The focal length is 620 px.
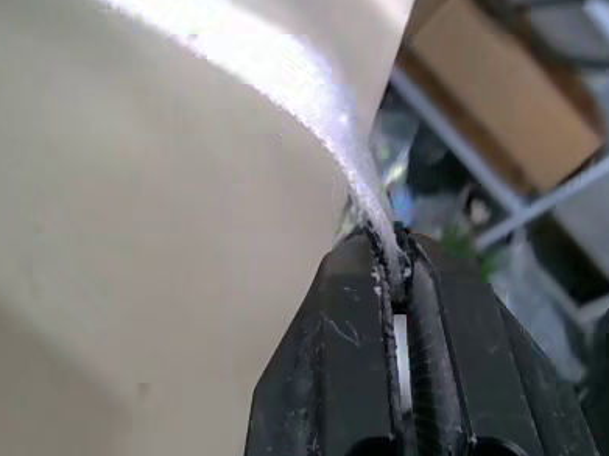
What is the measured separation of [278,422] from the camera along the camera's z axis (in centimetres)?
6.3

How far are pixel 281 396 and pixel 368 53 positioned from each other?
0.221m

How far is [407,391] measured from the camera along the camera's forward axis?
71mm

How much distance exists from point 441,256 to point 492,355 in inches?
0.77

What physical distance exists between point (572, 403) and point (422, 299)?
2.1cm

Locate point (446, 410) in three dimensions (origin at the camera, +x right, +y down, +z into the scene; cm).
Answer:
(1.5, 1.9, 6.3)

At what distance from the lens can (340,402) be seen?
0.062m

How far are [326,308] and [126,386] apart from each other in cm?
5.2

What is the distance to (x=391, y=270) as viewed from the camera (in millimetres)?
85

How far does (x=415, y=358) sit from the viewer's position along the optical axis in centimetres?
7.2

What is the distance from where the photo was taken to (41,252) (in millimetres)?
113

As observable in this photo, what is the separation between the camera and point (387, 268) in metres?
0.084

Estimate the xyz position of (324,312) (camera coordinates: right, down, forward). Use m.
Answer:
(0.002, 0.010, 0.072)

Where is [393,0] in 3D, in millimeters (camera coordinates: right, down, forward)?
(45, -115, 303)

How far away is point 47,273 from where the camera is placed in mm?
112

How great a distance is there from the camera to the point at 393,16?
0.964 ft
